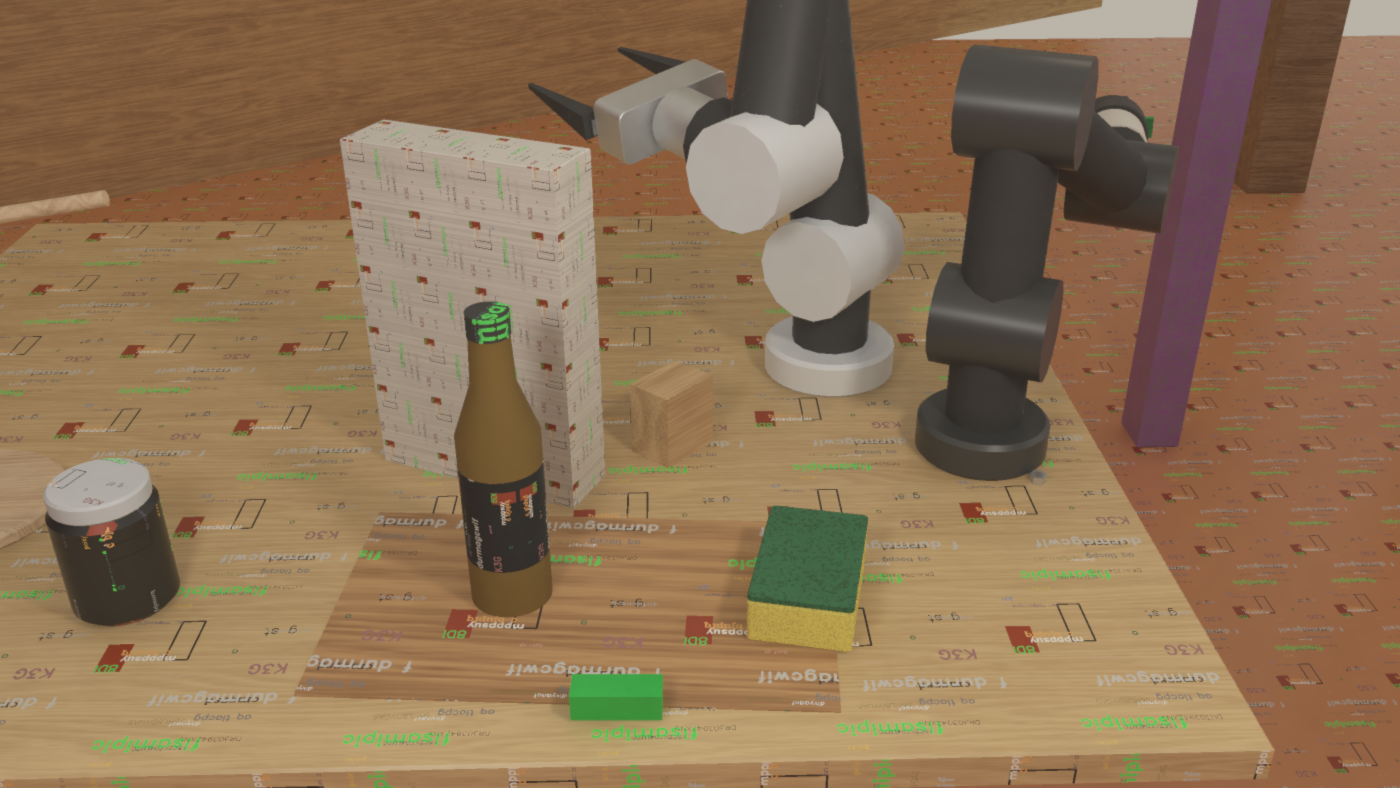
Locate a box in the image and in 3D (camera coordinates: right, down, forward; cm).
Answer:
(463, 251), at (-18.1, -10.9, 97.4)

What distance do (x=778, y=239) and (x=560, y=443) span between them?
0.299 metres

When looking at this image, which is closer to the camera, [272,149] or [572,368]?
[572,368]

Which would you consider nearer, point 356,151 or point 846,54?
point 356,151

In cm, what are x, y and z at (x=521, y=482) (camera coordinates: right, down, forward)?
(-12.3, 6.1, 87.4)

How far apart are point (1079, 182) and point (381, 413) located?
642 millimetres

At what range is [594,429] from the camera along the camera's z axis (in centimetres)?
105.4

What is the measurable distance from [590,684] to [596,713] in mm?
19

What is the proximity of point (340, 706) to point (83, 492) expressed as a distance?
23.8 centimetres

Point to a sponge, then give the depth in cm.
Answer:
(808, 578), 89.5 cm

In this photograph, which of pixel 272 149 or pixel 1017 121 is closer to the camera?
pixel 1017 121

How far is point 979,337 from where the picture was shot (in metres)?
1.035

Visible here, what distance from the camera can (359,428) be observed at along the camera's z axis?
1.164 m

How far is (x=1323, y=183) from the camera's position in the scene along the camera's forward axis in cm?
371.4

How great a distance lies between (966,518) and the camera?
3.393 ft

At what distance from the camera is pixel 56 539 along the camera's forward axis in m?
0.881

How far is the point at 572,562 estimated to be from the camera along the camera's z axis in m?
0.981

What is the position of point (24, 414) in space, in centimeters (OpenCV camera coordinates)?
(-63.1, 1.9, 118.8)

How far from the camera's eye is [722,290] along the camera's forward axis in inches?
56.34
